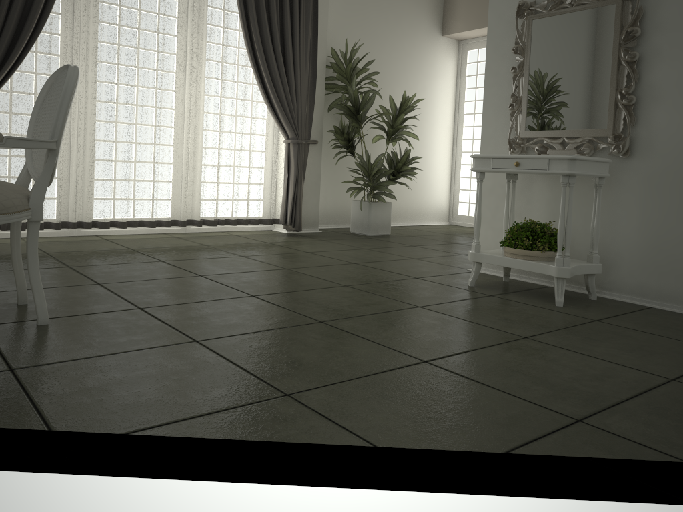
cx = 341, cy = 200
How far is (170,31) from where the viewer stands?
513cm

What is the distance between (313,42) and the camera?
591 cm

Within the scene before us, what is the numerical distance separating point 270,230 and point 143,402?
4623 millimetres

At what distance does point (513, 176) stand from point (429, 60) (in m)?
4.24

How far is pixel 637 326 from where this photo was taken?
2.78 meters

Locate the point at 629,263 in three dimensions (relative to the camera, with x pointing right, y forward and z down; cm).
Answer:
(164, 335, 36)

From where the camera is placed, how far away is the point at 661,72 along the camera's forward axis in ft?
10.6

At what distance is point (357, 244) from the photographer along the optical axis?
17.7 feet

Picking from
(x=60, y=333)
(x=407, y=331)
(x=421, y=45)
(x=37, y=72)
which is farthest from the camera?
(x=421, y=45)

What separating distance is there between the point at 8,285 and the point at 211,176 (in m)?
2.55

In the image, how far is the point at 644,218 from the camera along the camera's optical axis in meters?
3.29

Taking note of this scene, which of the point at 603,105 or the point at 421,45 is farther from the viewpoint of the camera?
the point at 421,45

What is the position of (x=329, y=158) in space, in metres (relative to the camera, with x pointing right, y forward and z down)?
(-0.14, 6.73, -0.48)

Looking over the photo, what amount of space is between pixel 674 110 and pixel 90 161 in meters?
4.12

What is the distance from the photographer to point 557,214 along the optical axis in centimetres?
370

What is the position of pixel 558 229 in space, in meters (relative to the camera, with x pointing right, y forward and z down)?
(1.16, 3.14, 0.16)

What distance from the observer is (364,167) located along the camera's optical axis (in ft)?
20.0

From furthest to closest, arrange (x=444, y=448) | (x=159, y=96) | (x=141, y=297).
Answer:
(x=159, y=96) > (x=141, y=297) > (x=444, y=448)

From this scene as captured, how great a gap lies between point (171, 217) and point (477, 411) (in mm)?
4004

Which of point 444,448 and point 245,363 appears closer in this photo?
point 444,448

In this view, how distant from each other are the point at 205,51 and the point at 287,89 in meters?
0.82

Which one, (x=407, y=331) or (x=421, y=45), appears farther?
(x=421, y=45)

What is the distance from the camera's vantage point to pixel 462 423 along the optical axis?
1.59 meters
